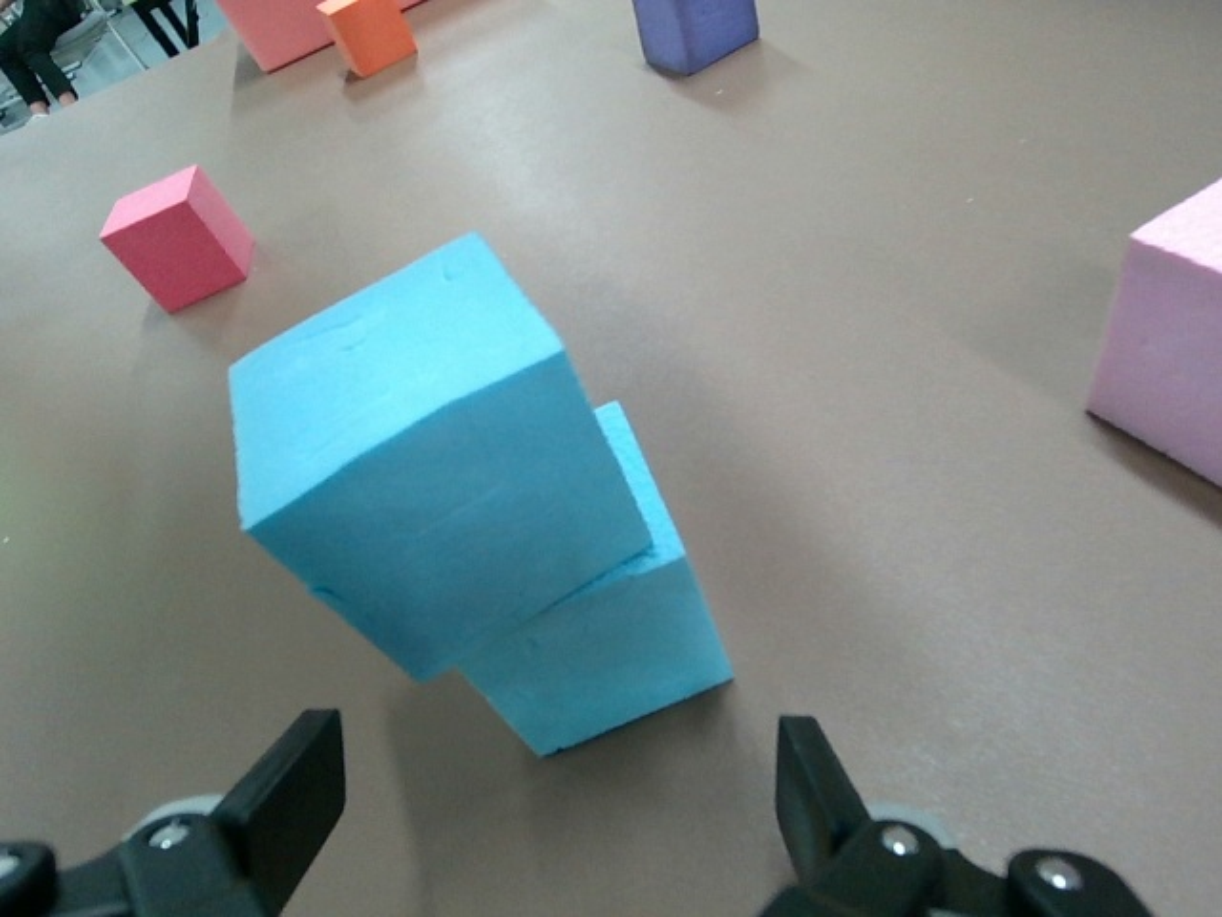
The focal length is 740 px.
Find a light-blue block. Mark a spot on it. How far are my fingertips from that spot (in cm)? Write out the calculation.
Where the fingertips would meet: at (567, 730), depth ≈ 16.4 cm
Light-blue block: at (430, 476), depth ≈ 13.1 cm
Ahead = object depth - fingertip depth = 13.1 - 16.4 = -3.3 cm
Right of the fingertips ≈ -2.2 cm
Down from the fingertips ≈ -5.7 cm
Total distance = sqrt(ahead^2 + right^2 + down^2) = sqrt((-3.3)^2 + (-2.2)^2 + (-5.7)^2) = 6.9 cm
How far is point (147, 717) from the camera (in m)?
0.265
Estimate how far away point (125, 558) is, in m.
0.330
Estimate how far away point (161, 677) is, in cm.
27.6
